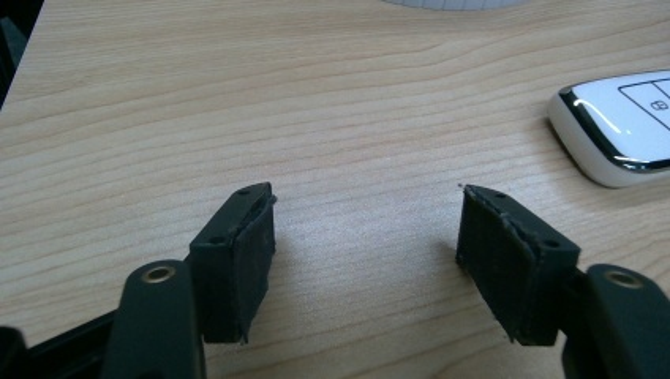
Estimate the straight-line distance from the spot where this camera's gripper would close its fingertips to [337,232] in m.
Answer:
0.011

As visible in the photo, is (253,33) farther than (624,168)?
Yes

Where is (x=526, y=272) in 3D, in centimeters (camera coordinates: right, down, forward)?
(3.7, 1.6, 6.6)

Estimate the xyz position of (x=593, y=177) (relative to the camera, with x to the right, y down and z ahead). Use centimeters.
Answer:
(9.1, -0.4, 12.0)

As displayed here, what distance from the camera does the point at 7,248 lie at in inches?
4.21

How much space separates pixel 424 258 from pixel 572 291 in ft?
0.157

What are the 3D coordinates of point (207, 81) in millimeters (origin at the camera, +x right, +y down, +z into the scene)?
(-54, -46, 146)

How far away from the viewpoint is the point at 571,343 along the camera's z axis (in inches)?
2.47

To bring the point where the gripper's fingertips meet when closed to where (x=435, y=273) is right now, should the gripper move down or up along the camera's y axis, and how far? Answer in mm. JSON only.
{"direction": "down", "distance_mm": 18}

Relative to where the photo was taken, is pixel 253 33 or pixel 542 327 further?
pixel 253 33

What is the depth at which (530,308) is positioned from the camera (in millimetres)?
66

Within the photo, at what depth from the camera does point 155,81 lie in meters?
0.145

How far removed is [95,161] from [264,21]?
0.327 ft

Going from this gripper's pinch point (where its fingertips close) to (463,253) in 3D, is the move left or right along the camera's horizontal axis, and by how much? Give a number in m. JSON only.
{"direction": "right", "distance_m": 0.029}

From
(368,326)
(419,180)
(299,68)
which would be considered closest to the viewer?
(368,326)

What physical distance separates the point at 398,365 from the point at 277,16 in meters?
0.161

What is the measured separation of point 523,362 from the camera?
93mm

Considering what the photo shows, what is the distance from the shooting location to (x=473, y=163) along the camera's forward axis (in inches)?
4.95

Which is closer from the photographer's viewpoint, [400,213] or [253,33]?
[400,213]

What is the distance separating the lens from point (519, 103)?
0.141 metres

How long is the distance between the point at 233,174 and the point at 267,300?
0.047m

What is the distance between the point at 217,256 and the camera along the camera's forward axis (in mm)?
65

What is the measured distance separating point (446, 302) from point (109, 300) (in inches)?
3.89

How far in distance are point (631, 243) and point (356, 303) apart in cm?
9.2

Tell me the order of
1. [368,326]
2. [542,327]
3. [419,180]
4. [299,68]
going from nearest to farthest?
[542,327]
[368,326]
[419,180]
[299,68]

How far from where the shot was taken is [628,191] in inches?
4.73

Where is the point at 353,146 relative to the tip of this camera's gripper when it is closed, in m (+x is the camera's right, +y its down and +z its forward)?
(-0.003, -0.024, 0.016)
